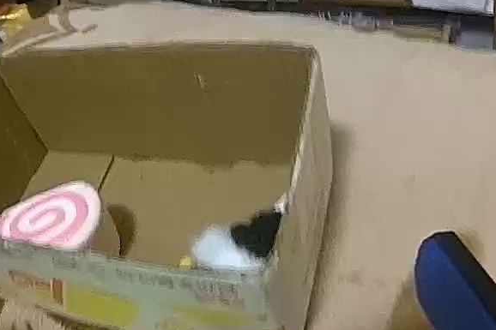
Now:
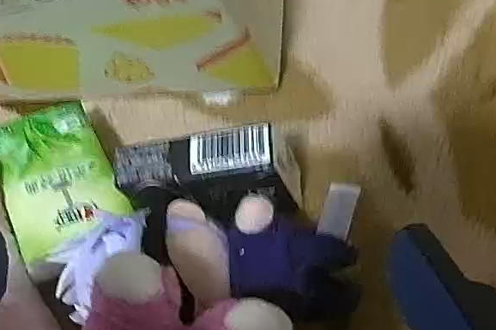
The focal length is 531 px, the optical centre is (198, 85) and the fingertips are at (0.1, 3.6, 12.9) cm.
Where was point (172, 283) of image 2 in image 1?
out of view
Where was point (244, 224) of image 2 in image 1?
out of view
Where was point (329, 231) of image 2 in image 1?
out of view
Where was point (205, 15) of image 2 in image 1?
[254, 317]
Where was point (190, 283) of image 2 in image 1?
out of view
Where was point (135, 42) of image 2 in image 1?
[189, 316]
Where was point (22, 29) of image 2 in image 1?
[96, 285]
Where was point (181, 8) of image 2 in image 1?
[237, 309]
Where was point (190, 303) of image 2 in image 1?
out of view
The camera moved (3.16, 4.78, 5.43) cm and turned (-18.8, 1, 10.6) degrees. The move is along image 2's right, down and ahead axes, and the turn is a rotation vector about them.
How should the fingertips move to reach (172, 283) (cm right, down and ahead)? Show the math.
Match in image 1: out of view, so can't triangulate
Depth ~ 14.7 cm
Right of the camera ~ -0.8 cm
Down from the camera ~ 5.8 cm
From the fingertips = (right, down, depth) - fingertips = (-0.8, 5.8, 14.7) - (0.1, 3.6, 12.9) = (-0.9, 2.2, 1.8) cm
Would the fingertips close on that exact spot? no
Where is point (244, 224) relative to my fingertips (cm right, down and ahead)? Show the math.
Match in image 1: out of view, so can't triangulate
Depth ~ 17.9 cm
Right of the camera = (x - centre x) * depth / focal length = (244 - 198) * 17.9 / 531 = 1.6 cm
Down from the camera = (y - centre y) * depth / focal length = (224 - 85) * 17.9 / 531 = 4.7 cm
From the fingertips = (right, down, depth) - fingertips = (1.6, 4.7, 17.9) - (0.1, 3.6, 12.9) = (1.5, 1.1, 5.0) cm
Would the fingertips close on that exact spot? no
